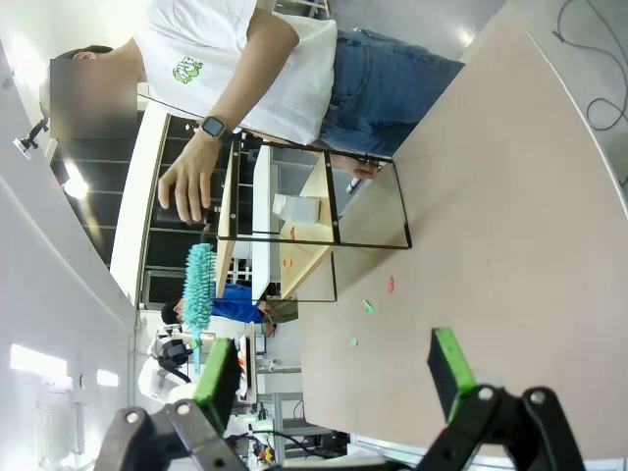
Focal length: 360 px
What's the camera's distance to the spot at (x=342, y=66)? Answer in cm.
That's 67.8 centimetres.

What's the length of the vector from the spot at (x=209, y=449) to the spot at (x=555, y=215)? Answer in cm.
Approximately 42.0 centimetres.

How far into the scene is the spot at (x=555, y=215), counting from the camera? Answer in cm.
Depth: 34.7 centimetres.

